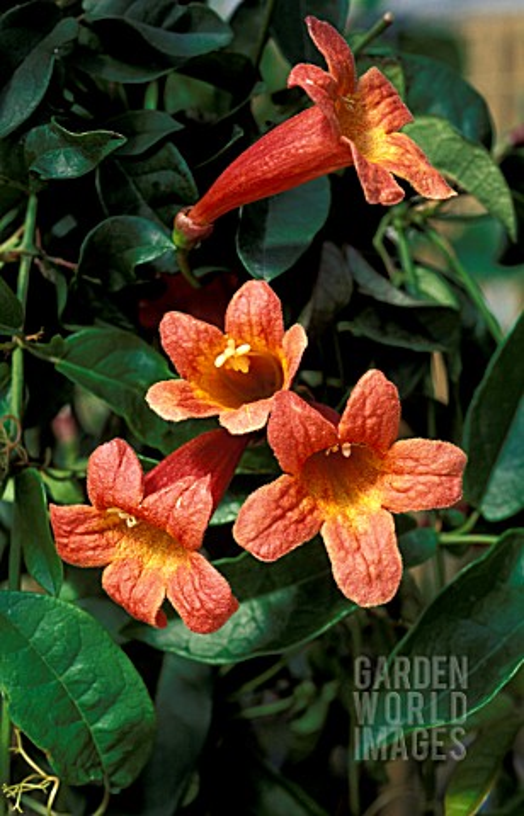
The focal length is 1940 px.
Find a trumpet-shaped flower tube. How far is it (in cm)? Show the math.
Position in the image: (324, 143)
Edges: (177, 215), (405, 106)
Apparent size = sqrt((405 - 177)^2 + (215 - 106)^2) = 253 px
Real size ≈ 4.8 cm
Distance from the camera = focal length * real size / apparent size = 1940 * 4.8 / 253 = 36.8 cm
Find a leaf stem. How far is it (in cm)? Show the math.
Position in the image: (467, 283)
Edges: (429, 226), (501, 339)
Apparent size = sqrt((501 - 429)^2 + (339 - 226)^2) = 134 px
Real size ≈ 3.2 cm
Distance from the camera = focal length * real size / apparent size = 1940 * 3.2 / 134 = 46.3 cm
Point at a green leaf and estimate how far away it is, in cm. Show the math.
Position in the image: (262, 609)
Edges: (157, 648), (334, 582)
Apparent size = sqrt((334 - 157)^2 + (648 - 582)^2) = 189 px
Real size ≈ 3.9 cm
Distance from the camera = focal length * real size / apparent size = 1940 * 3.9 / 189 = 40.0 cm
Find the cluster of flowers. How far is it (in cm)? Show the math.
Position in the image: (261, 395)
Edges: (199, 629), (373, 68)
Apparent size = sqrt((373 - 199)^2 + (629 - 68)^2) = 587 px
Real size ≈ 11.0 cm
Distance from the camera = focal length * real size / apparent size = 1940 * 11.0 / 587 = 36.4 cm
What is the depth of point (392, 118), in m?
0.375
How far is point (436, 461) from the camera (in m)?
0.353
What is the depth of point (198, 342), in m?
0.365
